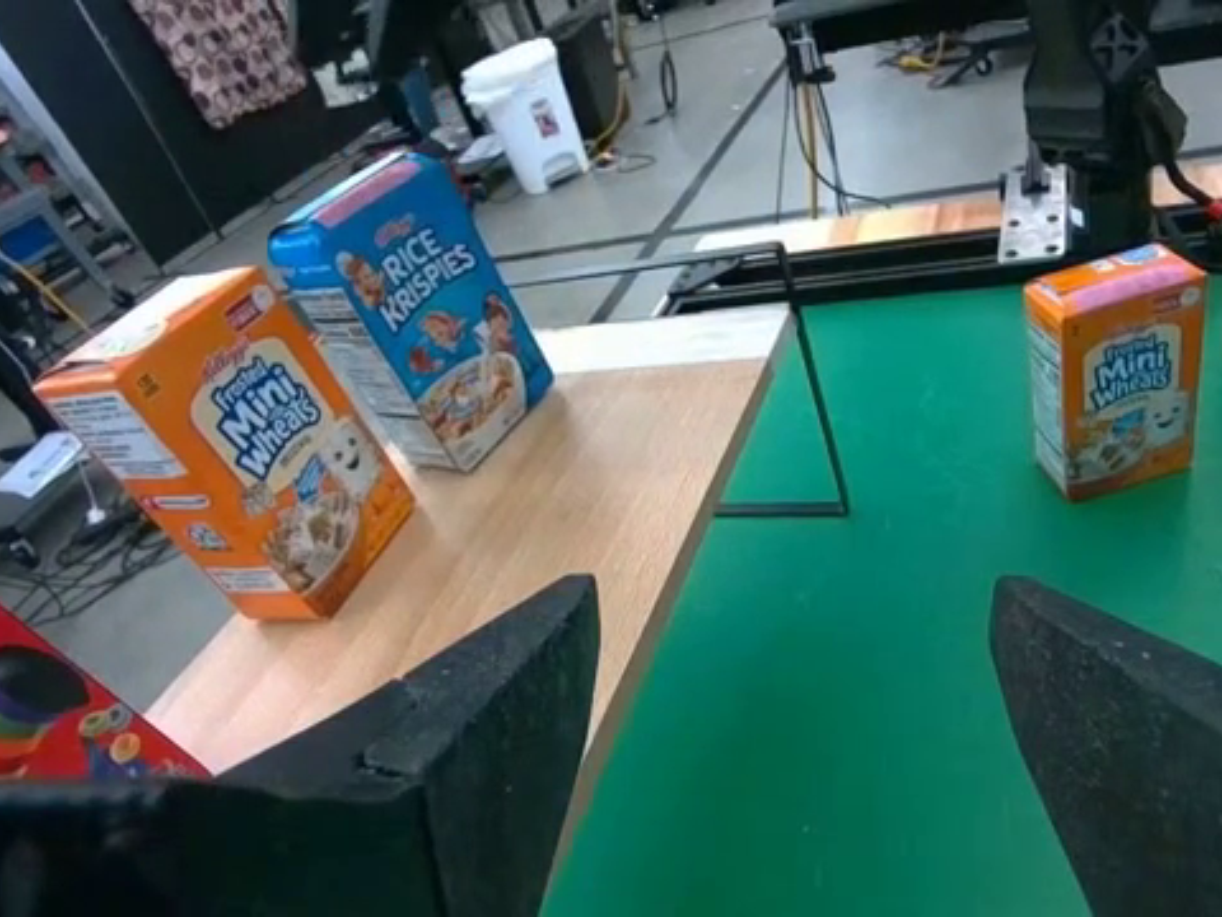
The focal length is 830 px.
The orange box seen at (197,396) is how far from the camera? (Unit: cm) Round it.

about 28cm

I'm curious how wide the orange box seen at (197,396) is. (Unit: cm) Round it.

about 8cm

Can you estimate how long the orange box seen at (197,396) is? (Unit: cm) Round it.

about 13cm

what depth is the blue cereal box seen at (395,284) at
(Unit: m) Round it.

about 0.35m

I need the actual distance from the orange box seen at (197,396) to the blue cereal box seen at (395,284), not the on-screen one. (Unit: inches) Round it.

about 4in

